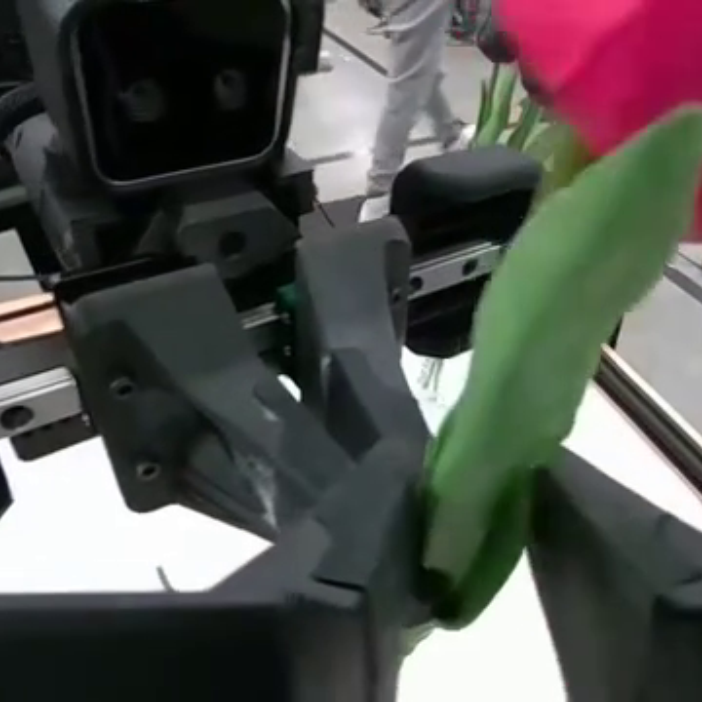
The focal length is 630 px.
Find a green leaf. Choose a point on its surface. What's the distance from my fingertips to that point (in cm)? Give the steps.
Where the fingertips would meet: pixel (467, 457), depth ≈ 10.9 cm
Green leaf: pixel (599, 236), depth ≈ 6.7 cm
Forward = object depth - fingertip depth = 6.7 - 10.9 = -4.2 cm
Right of the fingertips ≈ 1.0 cm
Down from the fingertips ≈ -3.0 cm
Straight-line distance = sqrt(forward^2 + right^2 + down^2) = sqrt((-4.2)^2 + 1.0^2 + (-3.0)^2) = 5.3 cm
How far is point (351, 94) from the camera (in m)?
3.707
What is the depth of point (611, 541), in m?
0.068
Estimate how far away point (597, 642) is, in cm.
7.2
